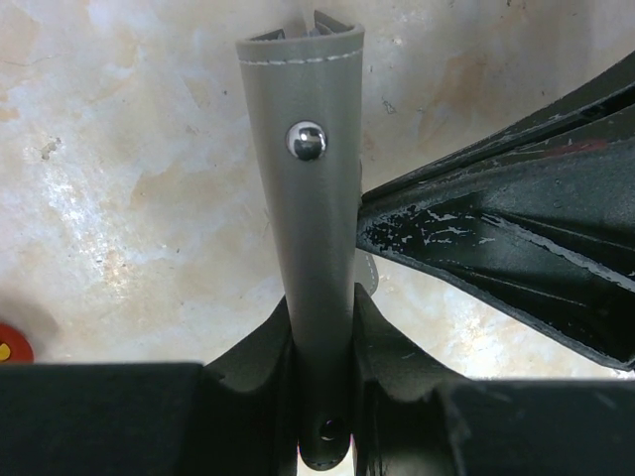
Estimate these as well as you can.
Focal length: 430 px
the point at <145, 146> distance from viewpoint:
14.4 centimeters.
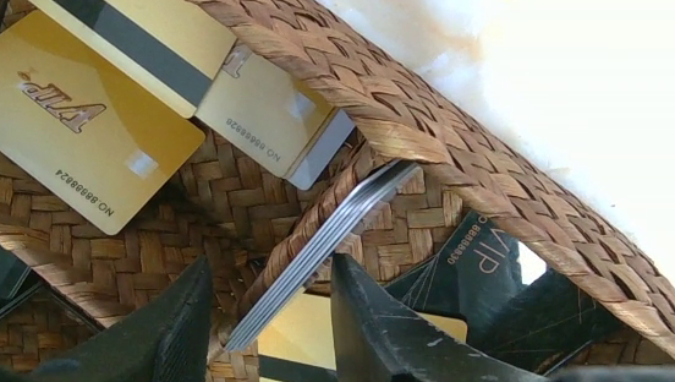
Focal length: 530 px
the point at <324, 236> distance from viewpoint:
13.8 centimeters.
